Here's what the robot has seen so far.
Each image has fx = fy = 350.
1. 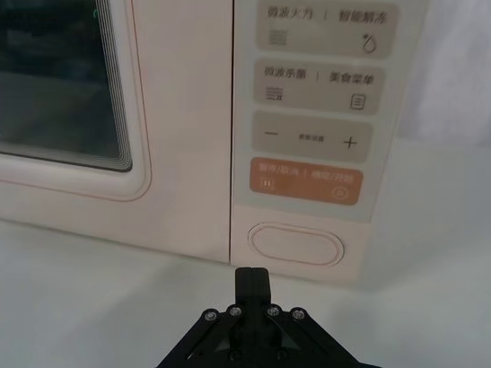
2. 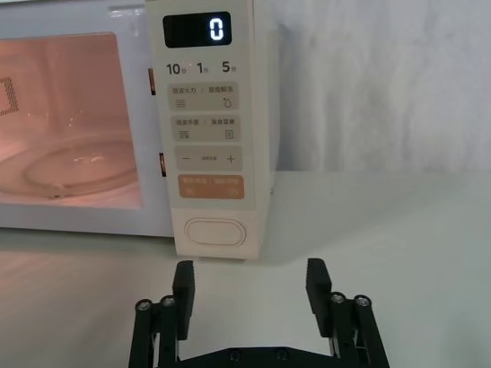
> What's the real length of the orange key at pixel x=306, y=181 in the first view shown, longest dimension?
58 millimetres.
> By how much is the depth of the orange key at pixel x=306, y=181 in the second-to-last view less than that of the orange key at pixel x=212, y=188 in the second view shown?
120 millimetres.
